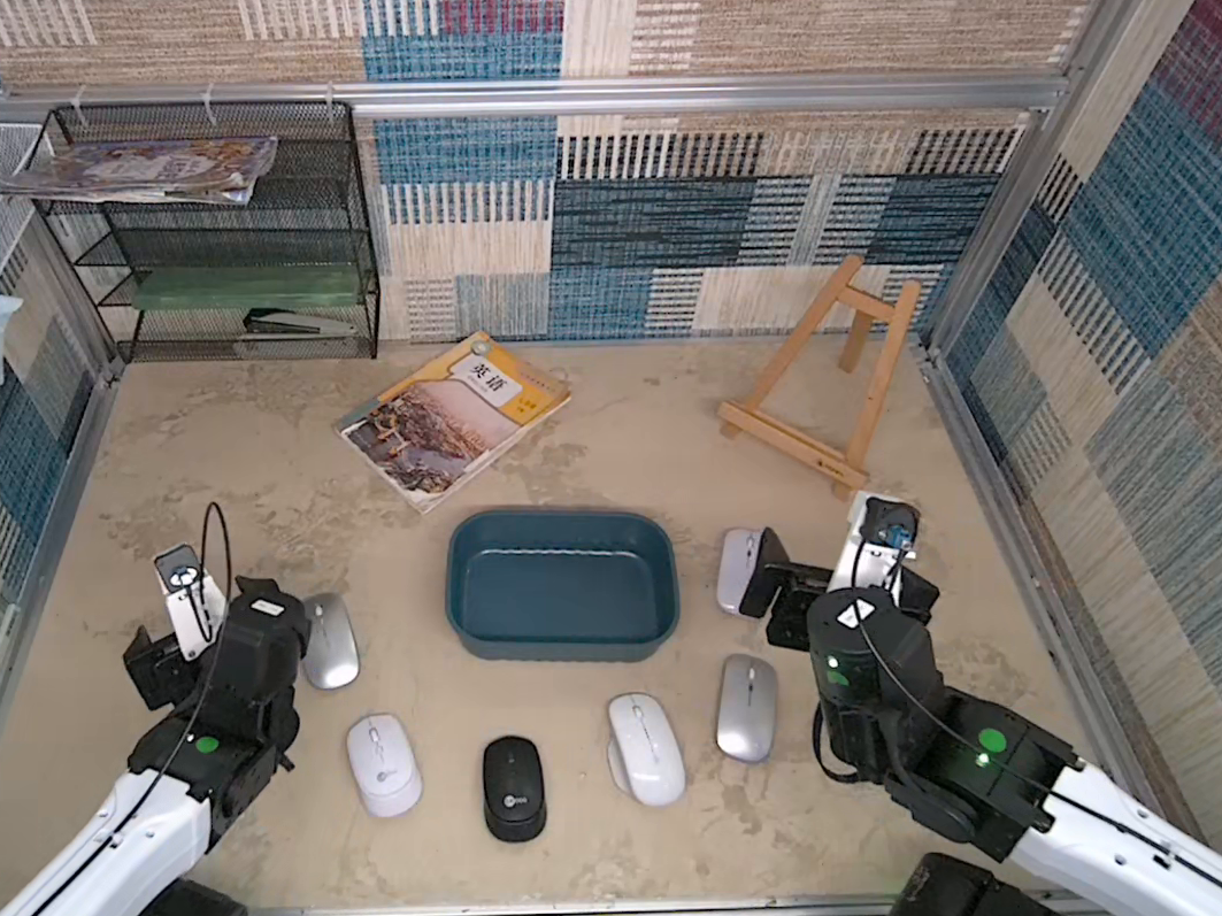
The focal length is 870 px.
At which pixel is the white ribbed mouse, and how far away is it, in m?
(378, 747), 0.857 m
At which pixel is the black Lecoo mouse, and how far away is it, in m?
(513, 801), 0.817 m
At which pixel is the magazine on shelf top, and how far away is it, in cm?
(212, 168), 89.2 cm
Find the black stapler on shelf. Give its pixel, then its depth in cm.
(260, 320), 111.5 cm
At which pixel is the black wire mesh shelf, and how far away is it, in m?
(285, 271), 1.138 m
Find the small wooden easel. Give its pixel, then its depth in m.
(773, 433), 1.065 m
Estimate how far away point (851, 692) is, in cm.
55.6
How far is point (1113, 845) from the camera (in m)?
0.49
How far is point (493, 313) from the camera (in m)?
1.23
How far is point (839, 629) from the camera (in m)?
0.56
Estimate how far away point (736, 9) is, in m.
0.90
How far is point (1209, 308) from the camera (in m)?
0.80
